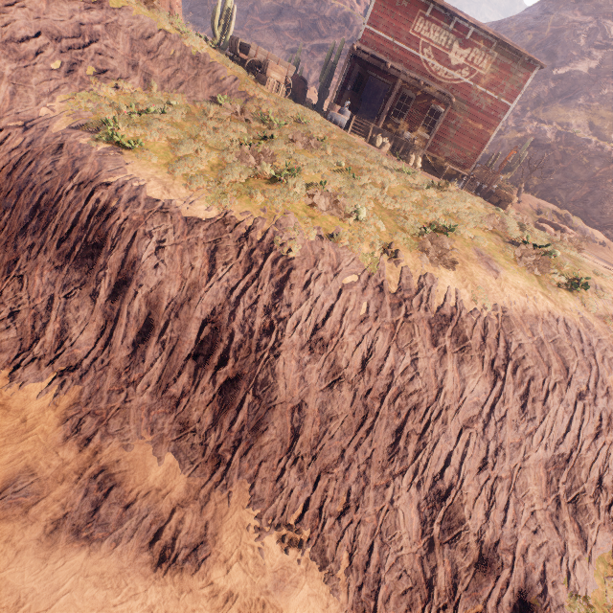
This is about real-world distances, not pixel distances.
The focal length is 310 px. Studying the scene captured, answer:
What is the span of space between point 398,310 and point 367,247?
79.1 inches

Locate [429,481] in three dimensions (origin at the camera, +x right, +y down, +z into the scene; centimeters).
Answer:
(291, 413, 723)

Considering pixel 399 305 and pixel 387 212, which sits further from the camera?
pixel 387 212

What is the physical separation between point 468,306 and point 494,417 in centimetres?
282

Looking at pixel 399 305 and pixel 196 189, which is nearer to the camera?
pixel 399 305

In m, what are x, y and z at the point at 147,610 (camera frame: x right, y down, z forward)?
(-2.75, 5.24, 5.29)

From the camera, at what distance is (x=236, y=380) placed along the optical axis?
7492 mm

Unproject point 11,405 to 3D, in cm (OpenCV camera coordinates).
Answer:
(-658, 221, 684)

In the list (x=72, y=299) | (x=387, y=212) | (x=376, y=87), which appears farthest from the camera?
(x=376, y=87)

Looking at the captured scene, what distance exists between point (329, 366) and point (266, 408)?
1.84 m

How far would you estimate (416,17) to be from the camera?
16.8 meters

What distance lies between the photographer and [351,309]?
7.62 m

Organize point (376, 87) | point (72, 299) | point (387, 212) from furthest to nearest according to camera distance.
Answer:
point (376, 87) → point (387, 212) → point (72, 299)

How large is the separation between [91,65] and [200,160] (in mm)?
6048

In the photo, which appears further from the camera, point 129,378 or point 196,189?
point 196,189

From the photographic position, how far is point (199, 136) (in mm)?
10711

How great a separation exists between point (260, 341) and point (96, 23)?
44.1ft

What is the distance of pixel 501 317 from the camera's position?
334 inches

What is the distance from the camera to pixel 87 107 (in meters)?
10.0

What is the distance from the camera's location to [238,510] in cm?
678

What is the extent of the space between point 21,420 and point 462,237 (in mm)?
13331

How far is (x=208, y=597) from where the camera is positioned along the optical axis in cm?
570

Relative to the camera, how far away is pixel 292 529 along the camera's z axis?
6.72m
